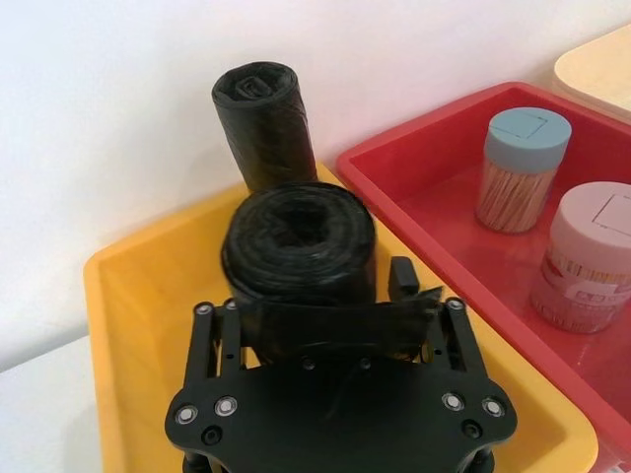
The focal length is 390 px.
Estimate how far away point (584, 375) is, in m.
0.227
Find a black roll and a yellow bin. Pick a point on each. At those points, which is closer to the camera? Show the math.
Black roll: pixel (257, 99), depth ≈ 18.0 cm
Yellow bin: pixel (145, 281), depth ≈ 28.8 cm
Comparison: 18.0 < 28.8
Closer to the camera: black roll
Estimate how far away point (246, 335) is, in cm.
13.9
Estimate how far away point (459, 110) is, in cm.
32.1
